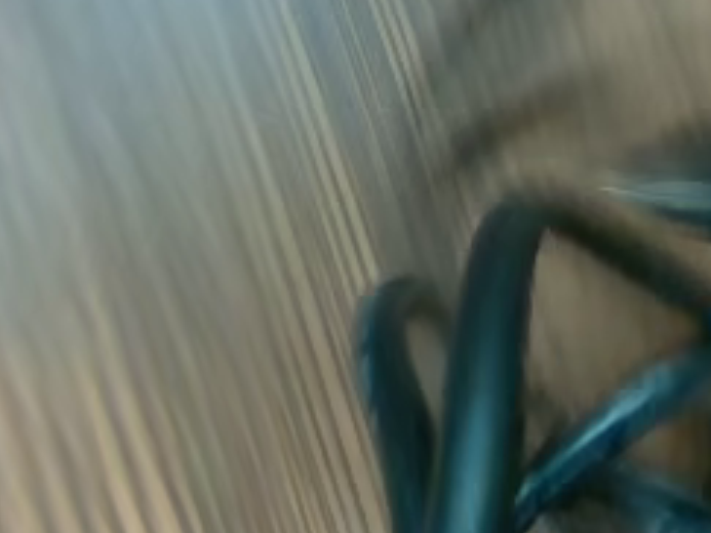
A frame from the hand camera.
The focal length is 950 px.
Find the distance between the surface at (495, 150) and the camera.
Around 0.173 metres

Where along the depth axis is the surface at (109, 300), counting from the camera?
Around 0.172 metres

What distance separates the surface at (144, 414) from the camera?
Around 0.170 metres

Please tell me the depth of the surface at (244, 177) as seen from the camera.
Around 0.174 metres

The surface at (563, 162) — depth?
Around 0.173 metres

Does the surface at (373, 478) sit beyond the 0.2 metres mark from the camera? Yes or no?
No

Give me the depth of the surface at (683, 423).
Around 0.167 metres

